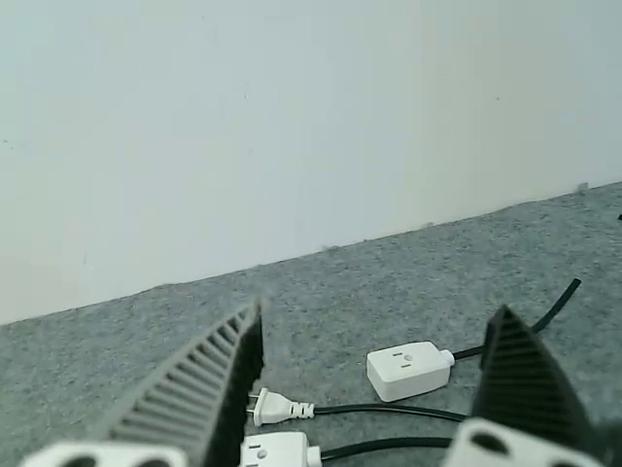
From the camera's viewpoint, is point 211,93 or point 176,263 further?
point 176,263

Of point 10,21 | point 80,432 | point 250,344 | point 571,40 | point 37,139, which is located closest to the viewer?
point 250,344

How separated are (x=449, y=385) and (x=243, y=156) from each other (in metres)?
0.286

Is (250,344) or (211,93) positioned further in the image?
(211,93)

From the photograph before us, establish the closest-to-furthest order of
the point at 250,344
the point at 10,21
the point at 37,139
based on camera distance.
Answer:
the point at 250,344, the point at 10,21, the point at 37,139

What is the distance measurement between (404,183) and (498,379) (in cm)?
41.1

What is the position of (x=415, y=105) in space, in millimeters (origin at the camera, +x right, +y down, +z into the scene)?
(111, -133, 457)

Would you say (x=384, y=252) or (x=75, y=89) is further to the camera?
(x=384, y=252)

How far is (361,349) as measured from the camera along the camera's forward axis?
34.2 cm

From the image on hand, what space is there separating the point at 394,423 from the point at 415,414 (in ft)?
0.049

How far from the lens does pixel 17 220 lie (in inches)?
17.12

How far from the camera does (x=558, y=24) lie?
1.474 feet

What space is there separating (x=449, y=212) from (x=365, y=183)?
111 millimetres

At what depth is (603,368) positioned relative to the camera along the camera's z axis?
0.288 m

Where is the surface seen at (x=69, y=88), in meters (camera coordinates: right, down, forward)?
(-0.216, -0.131, 0.398)

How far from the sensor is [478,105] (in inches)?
18.45

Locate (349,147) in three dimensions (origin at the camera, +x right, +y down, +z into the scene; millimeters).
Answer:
(43, -91, 463)

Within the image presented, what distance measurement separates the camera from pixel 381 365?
29.2 centimetres

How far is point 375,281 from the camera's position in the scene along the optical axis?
0.427 m

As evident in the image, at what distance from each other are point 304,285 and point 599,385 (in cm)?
25.2

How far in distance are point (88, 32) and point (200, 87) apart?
0.337 feet

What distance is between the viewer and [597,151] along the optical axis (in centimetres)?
51.5

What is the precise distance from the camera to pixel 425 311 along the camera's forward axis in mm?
372
